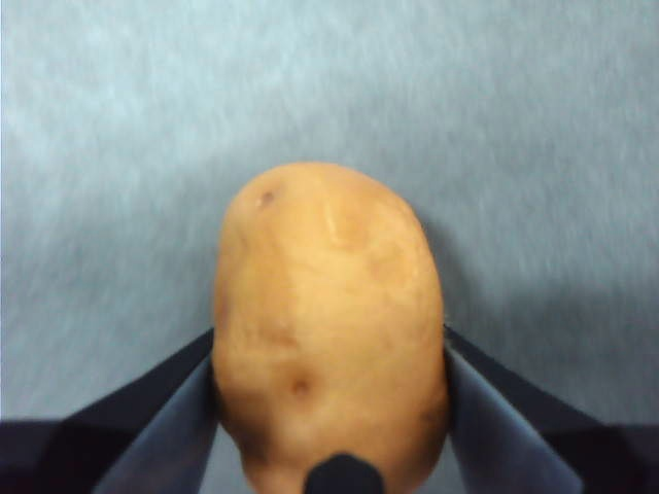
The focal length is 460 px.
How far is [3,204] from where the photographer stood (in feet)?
0.56

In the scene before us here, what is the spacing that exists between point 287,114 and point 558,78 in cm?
9.1

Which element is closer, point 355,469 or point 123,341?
point 355,469

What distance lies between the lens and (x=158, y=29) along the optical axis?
0.18 meters

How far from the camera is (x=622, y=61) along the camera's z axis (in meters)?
0.15

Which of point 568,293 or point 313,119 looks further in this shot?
point 313,119

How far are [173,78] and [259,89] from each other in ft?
0.11

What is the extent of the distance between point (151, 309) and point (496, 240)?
11.4 cm

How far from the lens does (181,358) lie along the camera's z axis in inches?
4.48

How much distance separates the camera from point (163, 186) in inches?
6.46

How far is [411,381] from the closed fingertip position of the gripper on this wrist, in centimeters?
3.9

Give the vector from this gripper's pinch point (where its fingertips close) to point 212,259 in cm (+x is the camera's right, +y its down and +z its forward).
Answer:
(-4.2, -2.1, 2.2)

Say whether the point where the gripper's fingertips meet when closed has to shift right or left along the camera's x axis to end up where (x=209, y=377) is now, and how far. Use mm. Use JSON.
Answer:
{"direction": "left", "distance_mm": 31}

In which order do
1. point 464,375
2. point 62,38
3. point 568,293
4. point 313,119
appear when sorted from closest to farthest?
point 464,375, point 568,293, point 313,119, point 62,38

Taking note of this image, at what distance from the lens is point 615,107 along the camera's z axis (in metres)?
0.15

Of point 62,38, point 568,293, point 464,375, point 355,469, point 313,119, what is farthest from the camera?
point 62,38

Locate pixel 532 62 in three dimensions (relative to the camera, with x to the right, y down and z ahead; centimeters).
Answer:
(6.5, -6.1, 15.6)

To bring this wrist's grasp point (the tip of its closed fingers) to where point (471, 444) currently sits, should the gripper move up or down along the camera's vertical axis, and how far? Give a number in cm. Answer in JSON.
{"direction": "down", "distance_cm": 1.9}

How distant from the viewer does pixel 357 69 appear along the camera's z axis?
0.537ft

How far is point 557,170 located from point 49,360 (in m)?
0.18

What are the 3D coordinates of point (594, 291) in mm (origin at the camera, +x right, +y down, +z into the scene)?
(76, 14, 138)

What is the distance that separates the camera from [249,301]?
98 millimetres

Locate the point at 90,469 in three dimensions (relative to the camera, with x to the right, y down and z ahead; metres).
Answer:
(-0.045, 0.041, 0.084)

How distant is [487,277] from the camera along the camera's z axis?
0.468ft

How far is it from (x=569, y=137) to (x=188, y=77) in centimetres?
13.4

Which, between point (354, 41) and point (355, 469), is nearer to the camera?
point (355, 469)

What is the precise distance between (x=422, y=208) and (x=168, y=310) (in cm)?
9.0
